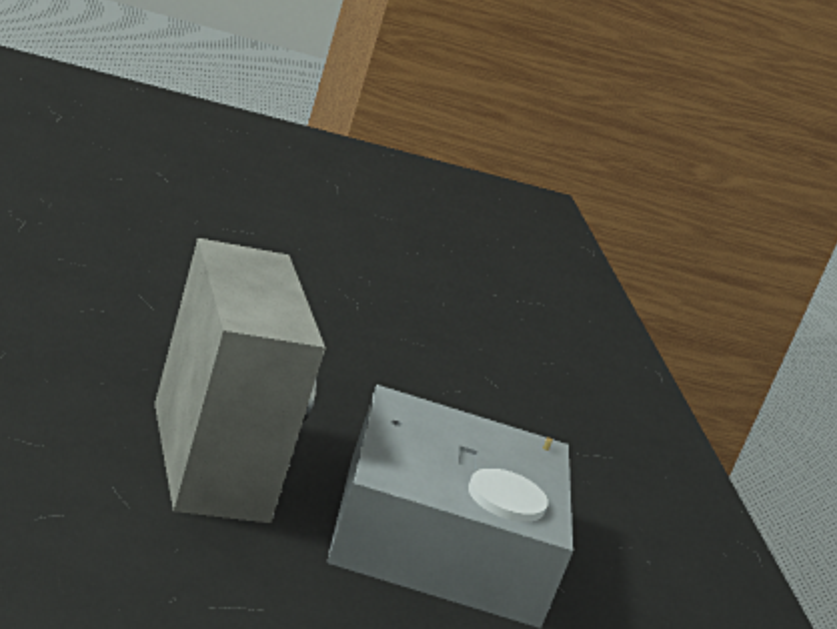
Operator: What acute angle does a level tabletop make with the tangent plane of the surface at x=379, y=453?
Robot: About 0°
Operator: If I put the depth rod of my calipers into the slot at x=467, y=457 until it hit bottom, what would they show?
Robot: About 0.003 m
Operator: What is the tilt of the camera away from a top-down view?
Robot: About 68°
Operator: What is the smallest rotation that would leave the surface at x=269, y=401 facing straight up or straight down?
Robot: About 90°
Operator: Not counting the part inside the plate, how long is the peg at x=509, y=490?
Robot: About 0.006 m
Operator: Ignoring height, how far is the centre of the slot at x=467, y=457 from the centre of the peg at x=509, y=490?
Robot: About 0.048 m
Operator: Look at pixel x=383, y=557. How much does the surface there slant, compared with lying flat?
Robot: About 90°
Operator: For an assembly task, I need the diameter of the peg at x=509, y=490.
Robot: About 0.051 m
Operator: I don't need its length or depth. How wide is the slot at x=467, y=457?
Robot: About 0.012 m
